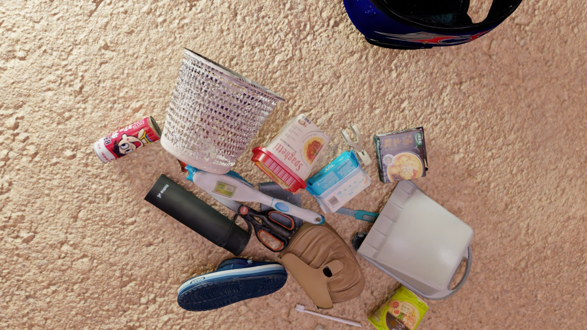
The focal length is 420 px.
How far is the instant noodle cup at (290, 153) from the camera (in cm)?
81.6
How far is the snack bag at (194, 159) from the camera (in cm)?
93.6
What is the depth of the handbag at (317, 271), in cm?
97.8
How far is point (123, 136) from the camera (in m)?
0.872
